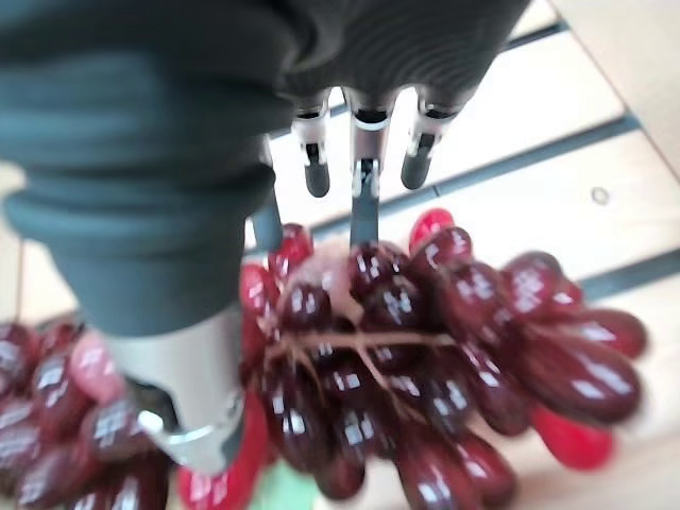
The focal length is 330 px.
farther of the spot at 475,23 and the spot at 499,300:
the spot at 499,300
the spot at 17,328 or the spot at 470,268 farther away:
the spot at 17,328
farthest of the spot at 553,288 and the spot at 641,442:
the spot at 641,442
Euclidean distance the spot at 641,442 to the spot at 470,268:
136 millimetres
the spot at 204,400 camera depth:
74 millimetres
